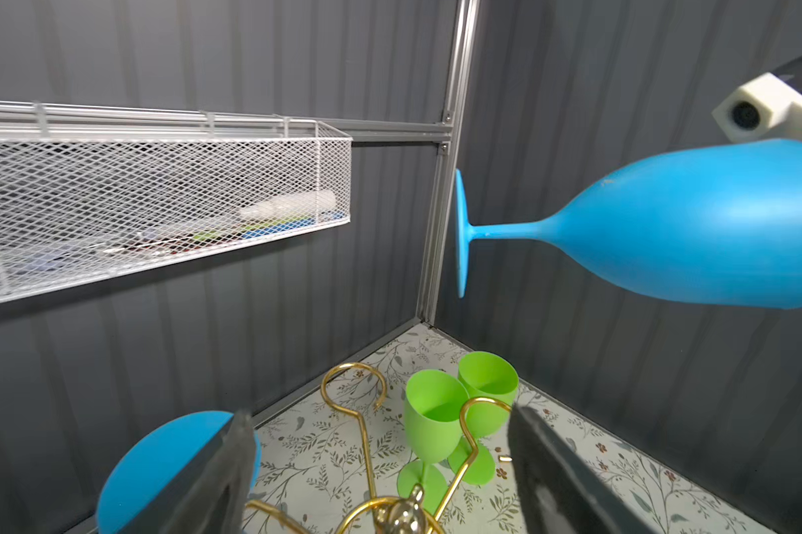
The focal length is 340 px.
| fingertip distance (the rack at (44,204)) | 32.9 cm. |
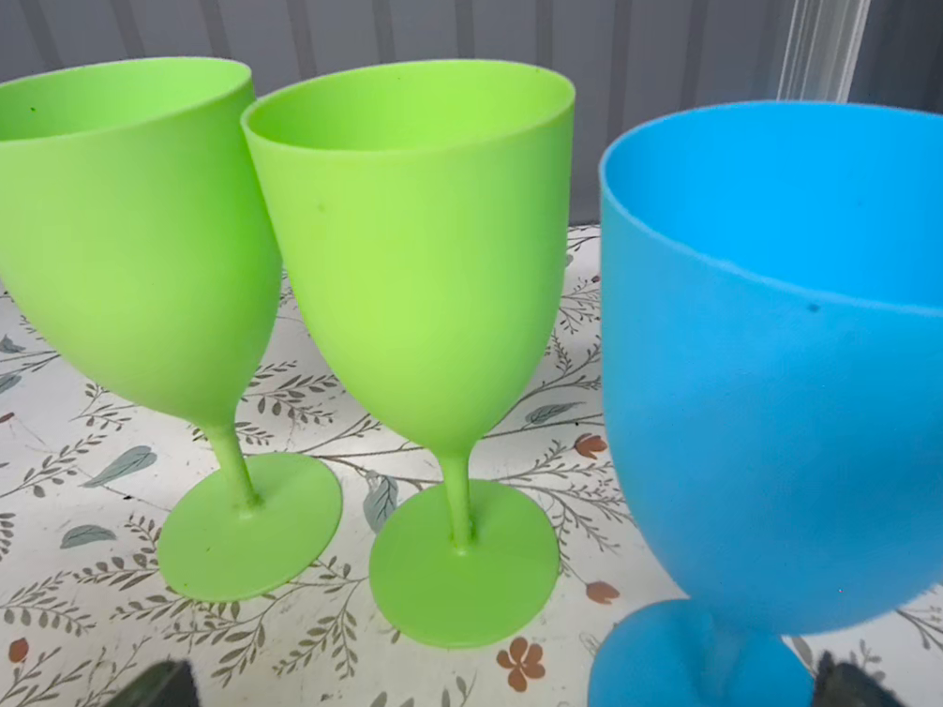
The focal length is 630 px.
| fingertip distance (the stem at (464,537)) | 15.0 cm. |
